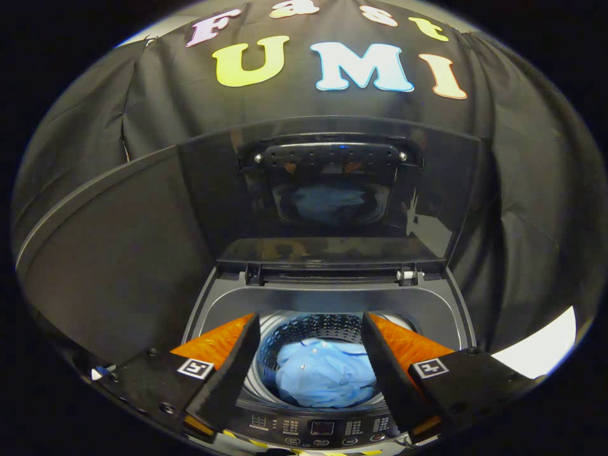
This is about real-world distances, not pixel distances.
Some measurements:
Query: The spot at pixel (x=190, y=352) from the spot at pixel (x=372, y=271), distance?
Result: 25.1 cm
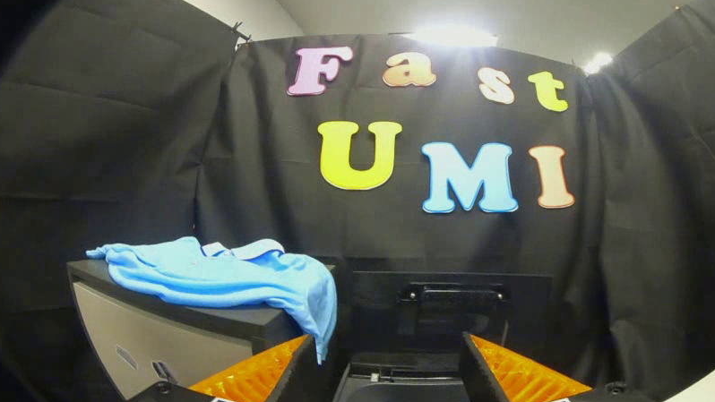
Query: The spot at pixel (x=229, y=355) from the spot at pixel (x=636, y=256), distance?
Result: 117.9 cm
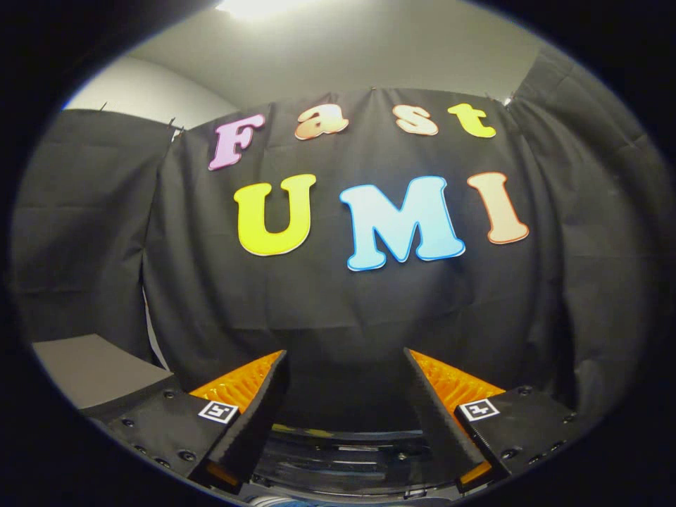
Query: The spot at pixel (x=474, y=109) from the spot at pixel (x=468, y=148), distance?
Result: 36.9 cm
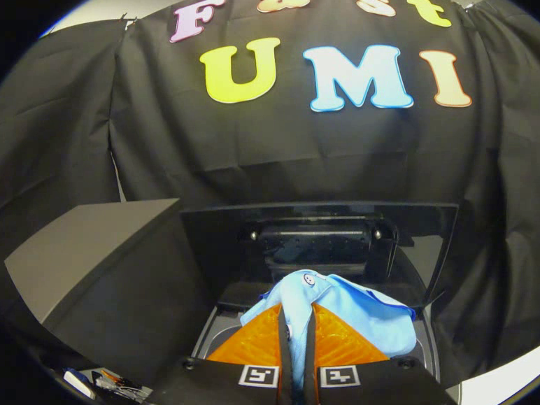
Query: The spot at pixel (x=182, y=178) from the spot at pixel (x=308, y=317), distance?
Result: 92.5 cm
